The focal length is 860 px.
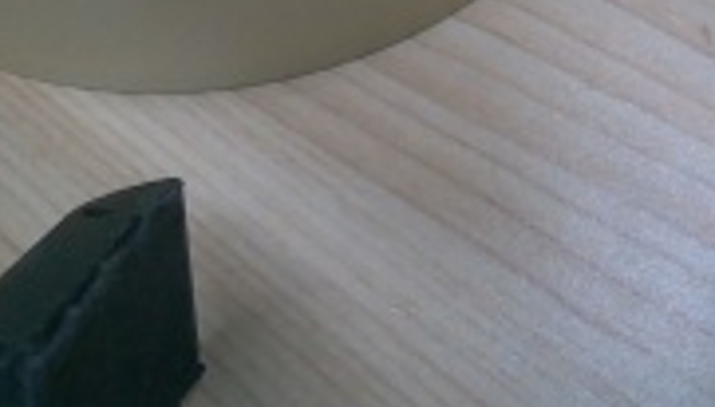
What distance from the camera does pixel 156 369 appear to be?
0.268 ft

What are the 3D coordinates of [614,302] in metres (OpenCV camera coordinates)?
(0.032, 0.012, 0.104)

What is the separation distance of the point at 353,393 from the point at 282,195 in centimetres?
2.8

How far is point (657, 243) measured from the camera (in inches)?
4.19

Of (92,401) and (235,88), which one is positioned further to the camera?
(235,88)

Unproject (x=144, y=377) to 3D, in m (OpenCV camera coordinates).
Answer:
(-0.019, 0.015, 0.079)

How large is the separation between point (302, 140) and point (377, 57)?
1.7cm

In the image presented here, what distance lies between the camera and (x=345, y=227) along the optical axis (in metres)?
0.11

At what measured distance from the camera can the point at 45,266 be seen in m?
0.07

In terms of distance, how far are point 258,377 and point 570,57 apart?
61 millimetres

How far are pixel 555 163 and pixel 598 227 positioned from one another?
0.01 m

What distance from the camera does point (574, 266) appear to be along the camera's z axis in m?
0.11

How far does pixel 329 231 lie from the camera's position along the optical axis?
0.365 feet

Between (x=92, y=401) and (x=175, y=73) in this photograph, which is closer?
(x=92, y=401)

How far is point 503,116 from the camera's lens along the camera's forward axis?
0.383ft

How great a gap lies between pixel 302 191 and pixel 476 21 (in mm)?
37

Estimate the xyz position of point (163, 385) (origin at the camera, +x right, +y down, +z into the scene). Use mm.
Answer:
(-18, 17, 84)

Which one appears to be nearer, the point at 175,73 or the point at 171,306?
the point at 171,306

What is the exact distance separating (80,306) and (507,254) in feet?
0.18

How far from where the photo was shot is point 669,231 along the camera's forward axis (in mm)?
107

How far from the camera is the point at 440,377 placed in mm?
101
